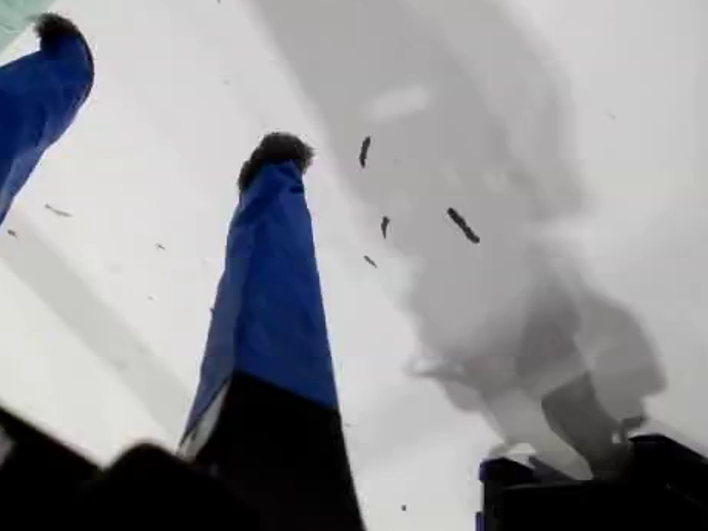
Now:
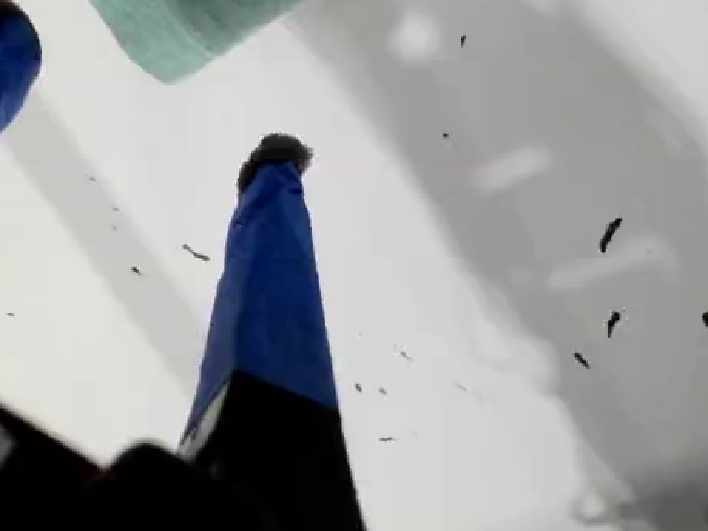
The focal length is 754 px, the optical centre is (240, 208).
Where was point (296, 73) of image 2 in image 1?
[91, 32]
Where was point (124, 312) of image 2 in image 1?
[14, 278]
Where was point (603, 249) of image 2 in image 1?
[365, 146]
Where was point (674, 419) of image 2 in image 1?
[462, 284]
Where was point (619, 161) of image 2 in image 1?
[353, 67]
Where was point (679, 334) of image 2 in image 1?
[441, 208]
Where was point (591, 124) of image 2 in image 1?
[324, 39]
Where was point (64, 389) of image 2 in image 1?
out of view
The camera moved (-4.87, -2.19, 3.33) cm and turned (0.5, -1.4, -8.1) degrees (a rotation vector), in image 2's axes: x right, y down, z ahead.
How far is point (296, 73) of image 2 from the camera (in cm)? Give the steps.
In image 1: (91, 32)
Lens distortion: small
Corrected for the turn = (91, 32) rotated by (-0.5, 1.4, 8.1) degrees = (136, 22)
Shift in x = 136 - 296 = -160 px
Pixels from centre = 136 - 240 = -104 px
Depth = (focal length * move right - pixels from centre * move ahead) / shift = (754 * (-4.87) - (-104) * 3.33) / (-160) = (-3671.98 - (-346.32)) / (-160) = -3325.66 / (-160) = 20.8 cm
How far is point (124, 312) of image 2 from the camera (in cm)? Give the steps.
In image 1: (14, 278)
Lens distortion: small
Corrected for the turn = (14, 278) rotated by (-0.5, 1.4, 8.1) degrees = (26, 253)
Shift in x = 26 - 124 = -98 px
Pixels from centre = 26 - 240 = -214 px
Depth = (focal length * move right - pixels from centre * move ahead) / shift = (754 * (-4.87) - (-214) * 3.33) / (-98) = (-3671.98 - (-712.62)) / (-98) = -2959.36 / (-98) = 30.2 cm
